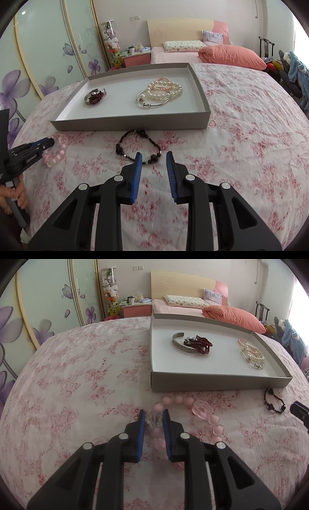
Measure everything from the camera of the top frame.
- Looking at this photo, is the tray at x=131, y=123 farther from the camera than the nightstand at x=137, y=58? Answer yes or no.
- no
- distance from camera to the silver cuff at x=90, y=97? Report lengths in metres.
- It's about 0.26 m away.
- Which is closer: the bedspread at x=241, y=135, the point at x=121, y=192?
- The point at x=121, y=192, by the look of it.
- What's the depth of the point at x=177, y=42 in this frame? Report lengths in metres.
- The depth is 1.56 m.
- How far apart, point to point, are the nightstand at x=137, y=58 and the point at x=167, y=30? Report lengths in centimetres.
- I'd say 73 cm.
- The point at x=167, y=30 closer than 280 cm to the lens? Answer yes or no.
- yes
